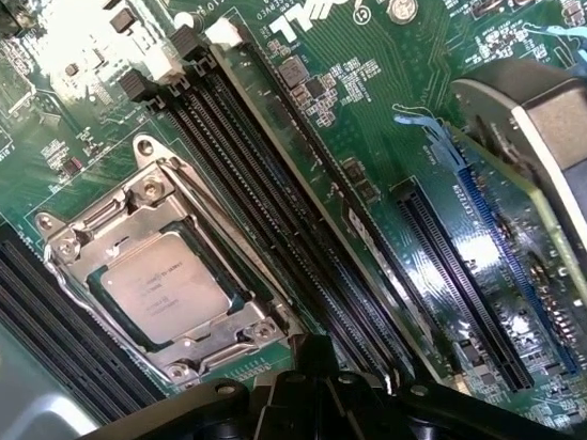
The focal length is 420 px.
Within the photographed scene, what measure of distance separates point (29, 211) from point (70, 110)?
4.8 centimetres

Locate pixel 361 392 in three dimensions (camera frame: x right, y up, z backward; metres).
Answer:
(0.016, -0.041, -0.099)

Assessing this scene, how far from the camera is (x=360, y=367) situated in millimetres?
169

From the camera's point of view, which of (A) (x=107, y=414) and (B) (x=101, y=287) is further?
(A) (x=107, y=414)

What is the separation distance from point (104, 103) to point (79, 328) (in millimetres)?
101

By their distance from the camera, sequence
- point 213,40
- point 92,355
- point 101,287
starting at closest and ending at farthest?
1. point 213,40
2. point 101,287
3. point 92,355

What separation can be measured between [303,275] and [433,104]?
2.86 inches

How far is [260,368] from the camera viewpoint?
0.589 ft

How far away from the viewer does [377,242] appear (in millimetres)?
146

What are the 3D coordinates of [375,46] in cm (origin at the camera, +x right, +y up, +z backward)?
(2.5, 5.2, -12.6)

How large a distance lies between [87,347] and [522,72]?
193 millimetres

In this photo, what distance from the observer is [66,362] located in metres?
0.189

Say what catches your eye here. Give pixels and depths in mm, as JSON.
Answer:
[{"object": "board", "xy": [385, 74], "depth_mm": 128}, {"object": "socket", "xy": [168, 266], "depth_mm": 155}]

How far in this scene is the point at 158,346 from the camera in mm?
173

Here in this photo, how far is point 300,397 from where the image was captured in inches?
3.75

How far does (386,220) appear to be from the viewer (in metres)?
0.147

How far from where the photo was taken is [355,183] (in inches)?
5.61

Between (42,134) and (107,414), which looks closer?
(42,134)
